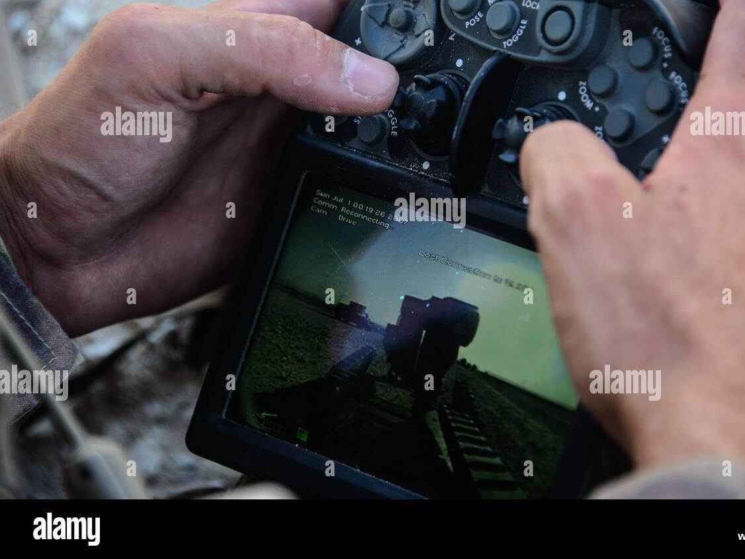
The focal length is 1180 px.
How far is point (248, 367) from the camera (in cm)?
44.2
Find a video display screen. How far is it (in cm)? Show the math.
Position in the image: (407, 350)
Endpoints: (275, 271), (562, 449)
Size in pixels = sqrt((562 - 275)^2 + (449 - 271)^2) = 338 px
Physical size: about 12.0 cm
Distance from the camera = focal length * physical size / size in pixels = 1180 * 12.0 / 338 = 41.9 cm
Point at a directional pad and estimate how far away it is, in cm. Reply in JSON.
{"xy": [400, 18], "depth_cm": 42.1}
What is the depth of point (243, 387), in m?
0.44
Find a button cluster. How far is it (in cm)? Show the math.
Position in the image: (652, 93)
Endpoints: (611, 142), (653, 40)
Size in pixels = sqrt((653 - 611)^2 + (142 - 40)^2) = 110 px
Physical size: about 3.5 cm
Distance from the camera = focal length * physical size / size in pixels = 1180 * 3.5 / 110 = 37.5 cm
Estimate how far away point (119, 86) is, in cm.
43.6
